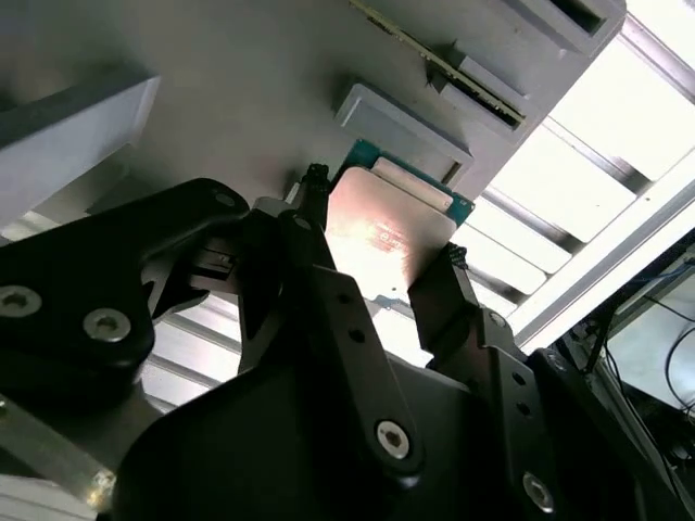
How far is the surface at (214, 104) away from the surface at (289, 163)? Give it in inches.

1.5 in

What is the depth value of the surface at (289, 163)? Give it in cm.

19.0 cm

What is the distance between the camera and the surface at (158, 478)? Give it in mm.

52 mm

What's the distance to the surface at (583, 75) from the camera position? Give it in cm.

17.2 cm

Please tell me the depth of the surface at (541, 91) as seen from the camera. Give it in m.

0.170 m

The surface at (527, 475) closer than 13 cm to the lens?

Yes

